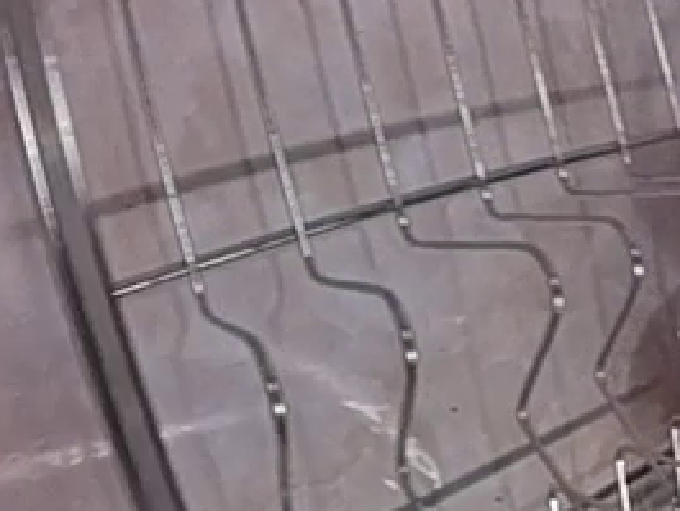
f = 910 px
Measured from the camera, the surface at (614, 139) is 32 cm away.
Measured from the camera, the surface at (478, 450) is 28 cm away.
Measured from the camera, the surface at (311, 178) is 26 cm away.
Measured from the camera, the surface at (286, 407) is 25 cm away.
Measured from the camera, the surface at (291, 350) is 25 cm away.
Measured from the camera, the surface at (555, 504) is 30 cm away.
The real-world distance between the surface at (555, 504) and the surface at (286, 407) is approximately 11 cm.
